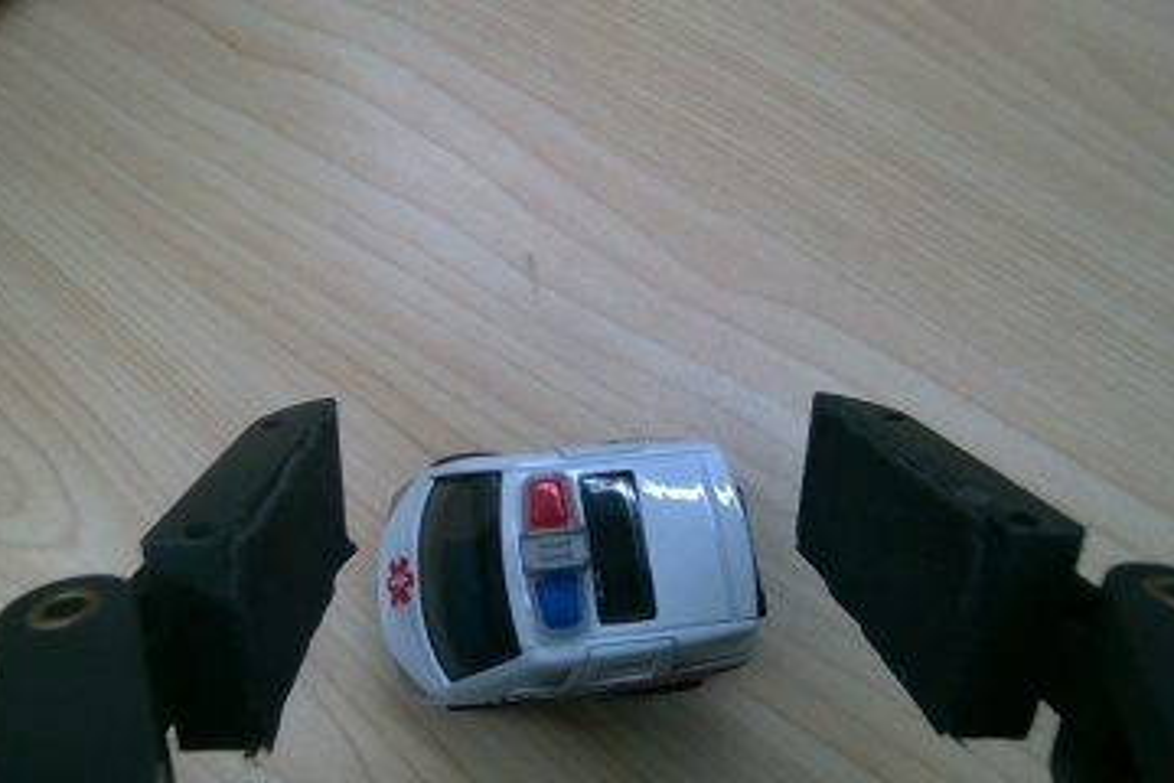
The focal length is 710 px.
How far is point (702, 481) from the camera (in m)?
0.101
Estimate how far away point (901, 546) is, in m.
0.078
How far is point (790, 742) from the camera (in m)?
0.127
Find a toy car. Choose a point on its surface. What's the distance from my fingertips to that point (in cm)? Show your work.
Where the fingertips would meet: at (569, 432), depth ~ 11.2 cm
Toy car: at (569, 579), depth ~ 9.5 cm
Ahead = object depth - fingertip depth = 9.5 - 11.2 = -1.7 cm
Right of the fingertips ~ -0.1 cm
Down from the fingertips ~ 1.9 cm
Distance = sqrt(ahead**2 + right**2 + down**2) = sqrt((-1.7)**2 + (-0.1)**2 + 1.9**2) = 2.6 cm
